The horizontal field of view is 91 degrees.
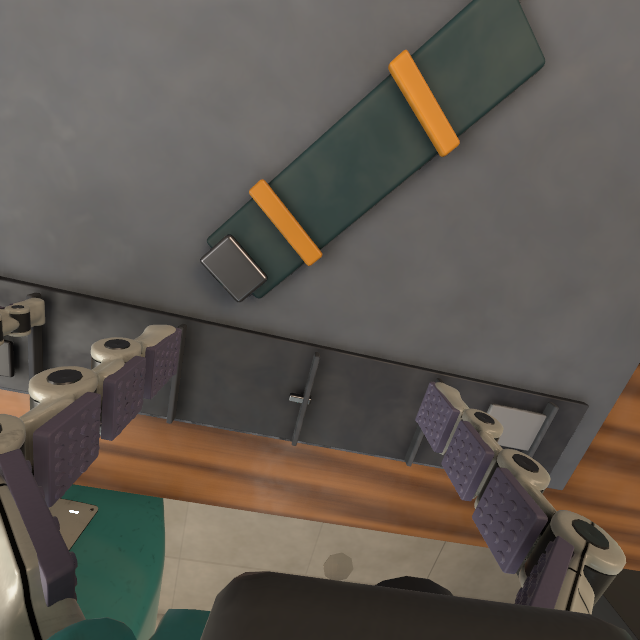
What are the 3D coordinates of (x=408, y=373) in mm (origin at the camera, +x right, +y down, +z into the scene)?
(96, 58, 339)

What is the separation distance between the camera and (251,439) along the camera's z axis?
0.382m

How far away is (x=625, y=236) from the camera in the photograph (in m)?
0.311

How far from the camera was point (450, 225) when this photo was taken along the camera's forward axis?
0.302 meters

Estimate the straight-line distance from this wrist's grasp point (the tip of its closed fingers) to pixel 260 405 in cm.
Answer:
21.7

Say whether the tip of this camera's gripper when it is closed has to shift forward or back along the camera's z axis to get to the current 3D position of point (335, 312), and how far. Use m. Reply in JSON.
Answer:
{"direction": "forward", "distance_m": 0.178}

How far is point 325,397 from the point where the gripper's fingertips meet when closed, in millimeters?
207

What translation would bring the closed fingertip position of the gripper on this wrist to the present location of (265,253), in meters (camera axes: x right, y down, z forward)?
(-0.045, -0.089, 0.147)

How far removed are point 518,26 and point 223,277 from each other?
1.040ft

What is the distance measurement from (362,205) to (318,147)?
62 mm

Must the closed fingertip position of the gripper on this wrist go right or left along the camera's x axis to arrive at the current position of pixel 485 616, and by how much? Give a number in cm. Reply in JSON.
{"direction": "right", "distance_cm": 1.8}

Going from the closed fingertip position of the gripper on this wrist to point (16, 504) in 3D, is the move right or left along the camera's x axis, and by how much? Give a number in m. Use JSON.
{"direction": "left", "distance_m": 0.046}

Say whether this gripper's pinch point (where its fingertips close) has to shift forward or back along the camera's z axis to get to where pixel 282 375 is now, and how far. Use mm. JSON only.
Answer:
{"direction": "forward", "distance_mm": 188}

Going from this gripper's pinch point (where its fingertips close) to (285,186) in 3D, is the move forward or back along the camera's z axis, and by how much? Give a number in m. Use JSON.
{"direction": "forward", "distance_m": 0.130}

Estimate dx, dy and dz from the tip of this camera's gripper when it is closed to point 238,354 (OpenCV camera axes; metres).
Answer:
(-0.078, 0.009, 0.178)

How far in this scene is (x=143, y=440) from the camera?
1.237ft

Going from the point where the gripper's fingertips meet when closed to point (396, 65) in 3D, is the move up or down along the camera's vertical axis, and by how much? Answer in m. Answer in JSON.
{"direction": "up", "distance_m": 0.227}

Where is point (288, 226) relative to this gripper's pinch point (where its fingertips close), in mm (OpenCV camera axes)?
(-22, -111, 133)

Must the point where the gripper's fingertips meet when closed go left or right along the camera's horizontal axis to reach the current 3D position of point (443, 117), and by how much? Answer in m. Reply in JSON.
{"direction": "right", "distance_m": 0.109}
